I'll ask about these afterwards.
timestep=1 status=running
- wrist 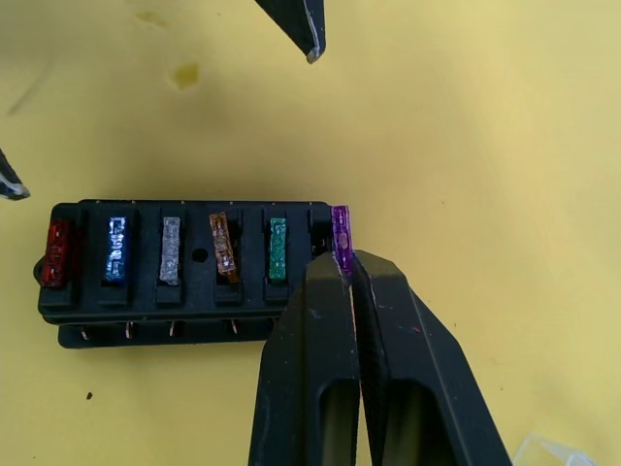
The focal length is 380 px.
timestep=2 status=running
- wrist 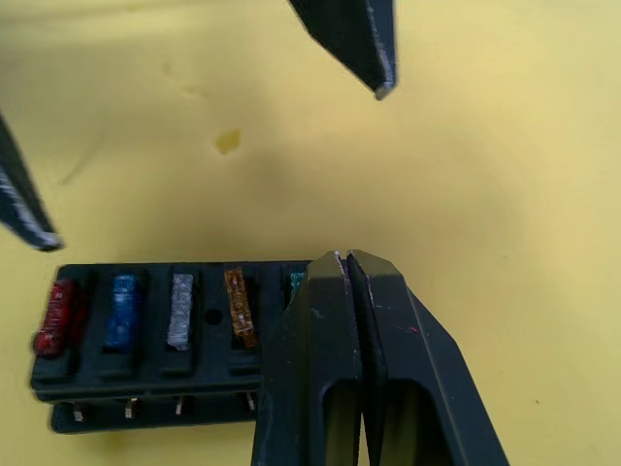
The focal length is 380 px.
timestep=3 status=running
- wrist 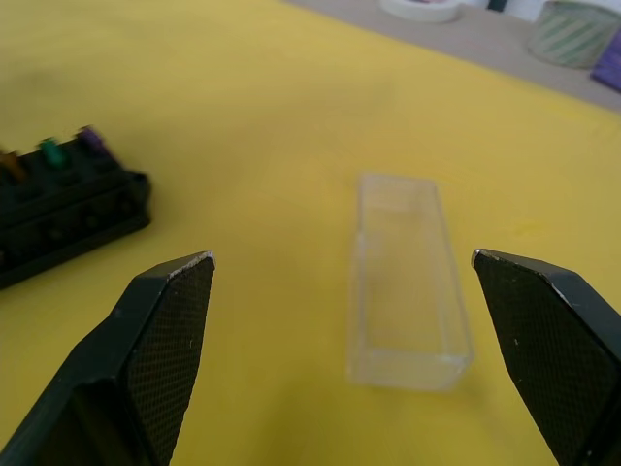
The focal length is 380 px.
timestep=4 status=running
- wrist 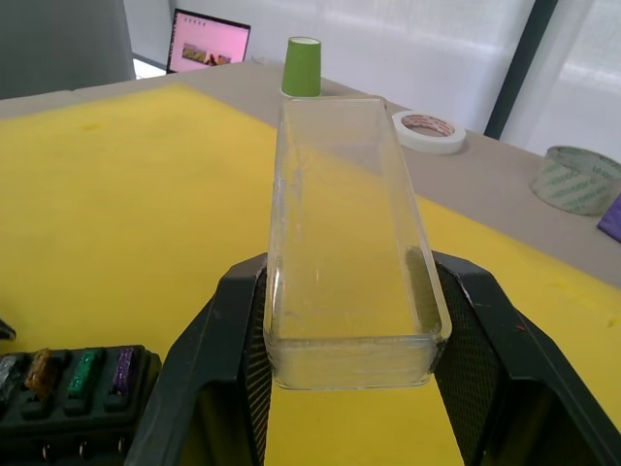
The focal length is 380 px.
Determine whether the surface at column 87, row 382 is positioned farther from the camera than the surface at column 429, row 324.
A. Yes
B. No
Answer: A
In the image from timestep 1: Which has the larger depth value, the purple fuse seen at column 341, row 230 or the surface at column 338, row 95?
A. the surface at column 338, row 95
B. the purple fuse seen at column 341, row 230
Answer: A
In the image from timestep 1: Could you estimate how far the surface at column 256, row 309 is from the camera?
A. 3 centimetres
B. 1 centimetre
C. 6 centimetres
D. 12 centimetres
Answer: D
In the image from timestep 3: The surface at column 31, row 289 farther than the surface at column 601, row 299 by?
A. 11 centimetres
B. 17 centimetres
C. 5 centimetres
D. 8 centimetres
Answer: D
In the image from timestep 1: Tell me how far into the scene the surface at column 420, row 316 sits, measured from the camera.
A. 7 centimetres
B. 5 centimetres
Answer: A
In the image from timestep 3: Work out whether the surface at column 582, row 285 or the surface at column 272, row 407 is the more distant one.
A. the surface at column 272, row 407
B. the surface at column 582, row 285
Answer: A
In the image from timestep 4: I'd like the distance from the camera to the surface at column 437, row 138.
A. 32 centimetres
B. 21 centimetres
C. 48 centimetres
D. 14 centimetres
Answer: C
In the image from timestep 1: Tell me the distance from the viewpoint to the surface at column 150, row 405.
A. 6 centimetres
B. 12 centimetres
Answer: B
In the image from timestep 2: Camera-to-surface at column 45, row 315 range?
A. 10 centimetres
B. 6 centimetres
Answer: A
